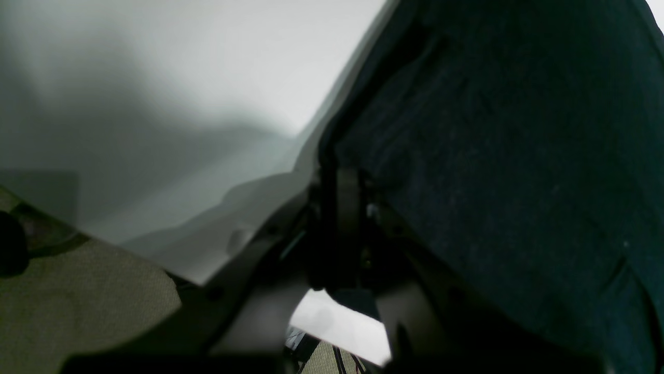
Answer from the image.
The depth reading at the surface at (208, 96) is 13 centimetres.
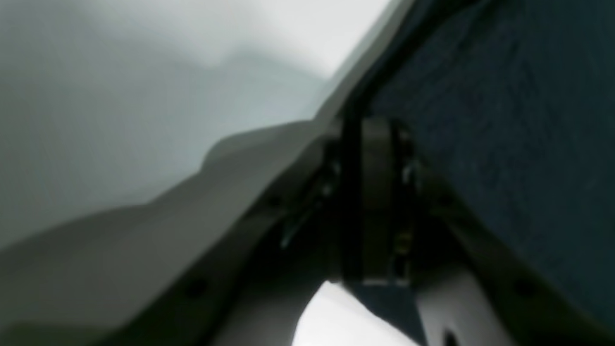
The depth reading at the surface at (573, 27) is 21 centimetres.
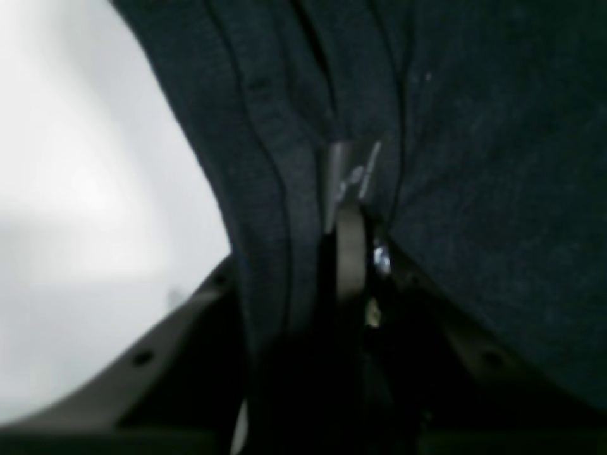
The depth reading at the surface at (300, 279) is 10 centimetres.
